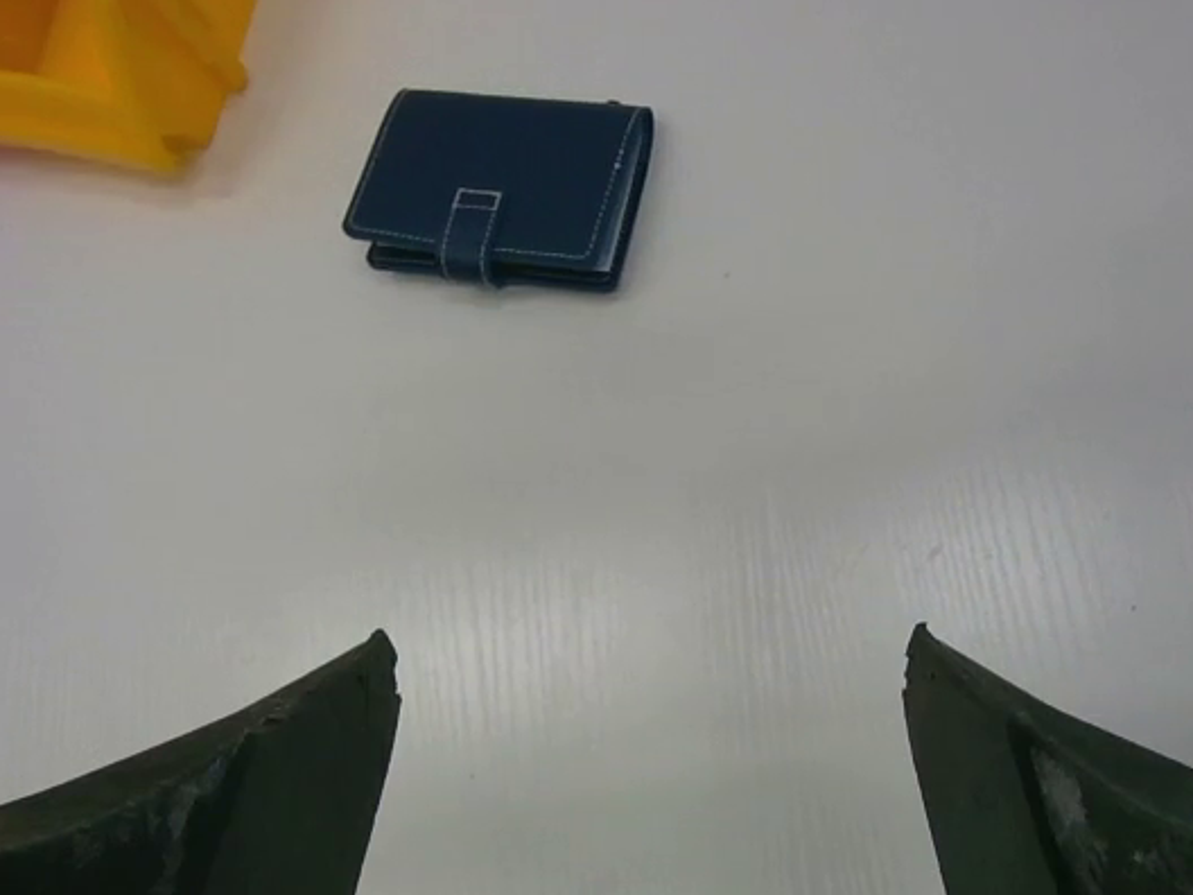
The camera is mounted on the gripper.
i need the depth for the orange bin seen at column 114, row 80 33.4 centimetres
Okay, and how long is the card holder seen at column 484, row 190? 11.0 centimetres
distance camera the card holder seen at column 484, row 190 32.9 centimetres
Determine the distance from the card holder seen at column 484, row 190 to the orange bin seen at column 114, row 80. 15.0 centimetres
